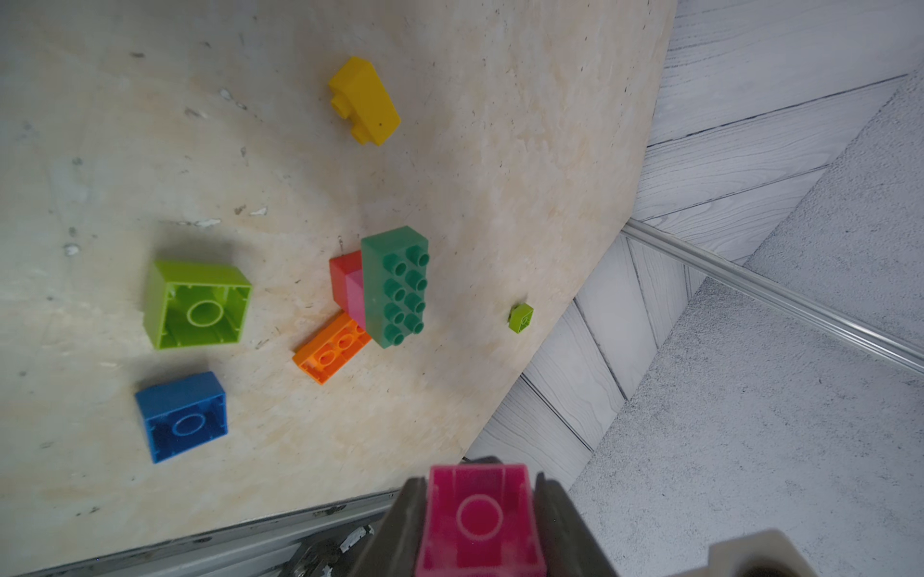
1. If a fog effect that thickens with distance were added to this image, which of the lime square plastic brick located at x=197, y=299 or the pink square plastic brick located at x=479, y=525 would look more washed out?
the lime square plastic brick
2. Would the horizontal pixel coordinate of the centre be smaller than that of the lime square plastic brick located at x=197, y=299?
no
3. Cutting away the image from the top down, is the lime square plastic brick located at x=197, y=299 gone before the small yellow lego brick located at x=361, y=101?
no
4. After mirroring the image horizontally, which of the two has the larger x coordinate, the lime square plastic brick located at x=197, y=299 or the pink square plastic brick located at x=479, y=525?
the lime square plastic brick
